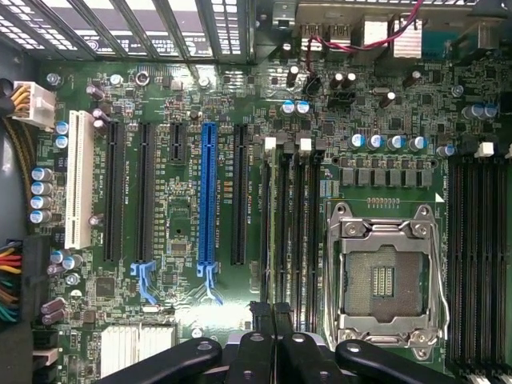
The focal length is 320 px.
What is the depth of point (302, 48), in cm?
19.9
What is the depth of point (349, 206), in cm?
21.1
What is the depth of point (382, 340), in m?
0.206
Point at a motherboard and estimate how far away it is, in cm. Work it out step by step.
Location: (269, 183)
Opposite edges: (39, 223), (493, 218)
Apparent size = sqrt((493 - 39)^2 + (223 - 218)^2) = 454 px
True size ≈ 30.5 cm
Distance = focal length * true size / apparent size = 320 * 30.5 / 454 = 21.5 cm
